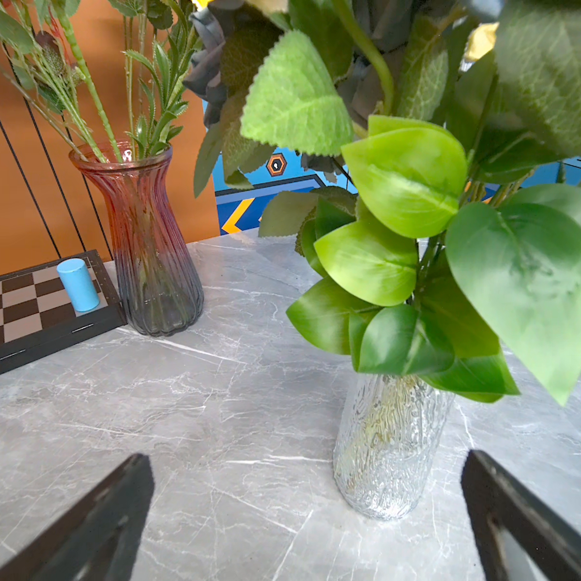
### alignment move for the green stem seen at (359, 41)? Report lengths in mm. Roughly is fine.
Right: 17 mm, up: 107 mm

### Along the approach vector, what's the offset from the TCP to the red-tinted vase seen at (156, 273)? Report lengths in mm. Roughly is fine.
300 mm

### Is the blue cylinder less than 500 mm from the gripper's fingertips?
Yes

### I need to line up with the red-tinted vase. How far sideways? Report lengths in mm. Roughly is fine.
Left: 188 mm

### How much does the wrist need to advance for the fingertips to be even with the green stem seen at (359, 41)? Report lengths in mm. Roughly is fine.
69 mm

